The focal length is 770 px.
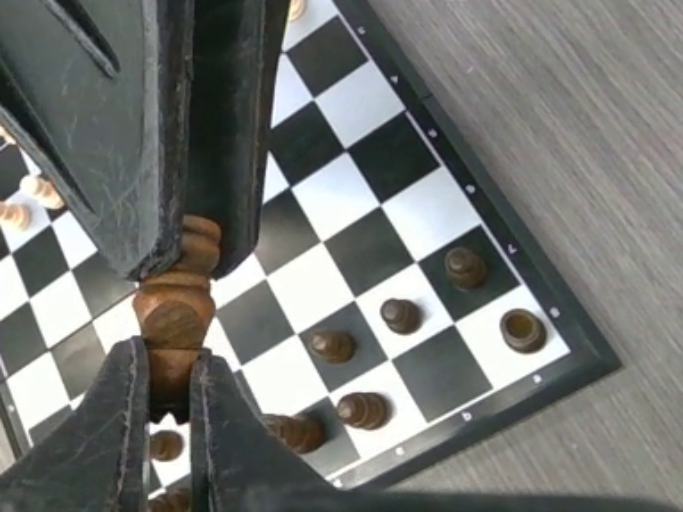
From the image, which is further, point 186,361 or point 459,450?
point 459,450

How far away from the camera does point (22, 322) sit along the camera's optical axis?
0.406 metres

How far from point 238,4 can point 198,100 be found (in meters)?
0.020

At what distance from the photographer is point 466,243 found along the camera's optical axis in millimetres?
352

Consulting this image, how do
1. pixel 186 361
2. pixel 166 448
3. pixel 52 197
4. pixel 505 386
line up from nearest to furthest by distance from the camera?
pixel 186 361 → pixel 505 386 → pixel 166 448 → pixel 52 197

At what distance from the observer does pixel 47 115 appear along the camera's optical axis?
5.54 inches

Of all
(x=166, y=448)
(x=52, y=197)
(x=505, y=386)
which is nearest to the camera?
(x=505, y=386)

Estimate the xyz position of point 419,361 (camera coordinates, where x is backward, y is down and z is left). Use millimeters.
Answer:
(-345, 46, -32)

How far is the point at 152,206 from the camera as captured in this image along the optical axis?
0.431 feet

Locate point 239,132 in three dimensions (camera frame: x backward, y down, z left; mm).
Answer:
(-154, -25, 21)

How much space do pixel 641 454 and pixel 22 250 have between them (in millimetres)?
320

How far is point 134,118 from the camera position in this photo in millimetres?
132

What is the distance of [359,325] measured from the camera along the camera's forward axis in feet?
1.166

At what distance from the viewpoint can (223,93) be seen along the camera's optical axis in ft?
0.507

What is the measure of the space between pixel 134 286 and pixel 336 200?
4.48 inches

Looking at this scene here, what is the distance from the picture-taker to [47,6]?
0.136 meters

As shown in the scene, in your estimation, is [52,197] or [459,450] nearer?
[459,450]

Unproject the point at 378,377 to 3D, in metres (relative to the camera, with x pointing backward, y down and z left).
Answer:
(-0.349, 0.054, -0.015)

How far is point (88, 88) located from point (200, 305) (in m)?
0.045

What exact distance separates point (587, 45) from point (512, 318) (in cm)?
13.0

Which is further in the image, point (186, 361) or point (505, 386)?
point (505, 386)

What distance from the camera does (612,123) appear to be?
361 mm

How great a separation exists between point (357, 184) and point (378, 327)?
68 mm
